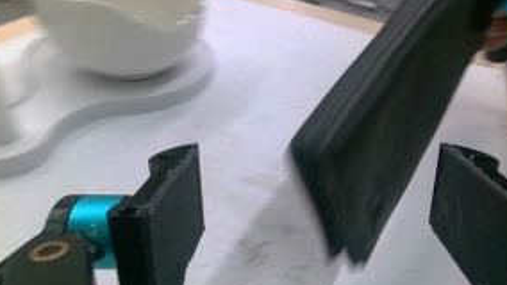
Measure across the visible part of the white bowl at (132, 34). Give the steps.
Actual size ≈ 12.2 cm
Opposite edges: (40, 16), (202, 16)
Size in pixels = 202 - 40 = 162 px
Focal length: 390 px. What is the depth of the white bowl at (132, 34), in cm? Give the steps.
Distance = focal length × actual size / size in pixels = 390 × 12.2 / 162 = 29.4 cm
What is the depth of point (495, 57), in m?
0.33
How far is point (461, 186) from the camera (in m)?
0.10
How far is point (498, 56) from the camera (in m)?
0.33
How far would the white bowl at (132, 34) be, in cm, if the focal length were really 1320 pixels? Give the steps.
Distance = focal length × actual size / size in pixels = 1320 × 12.2 / 162 = 99.4 cm
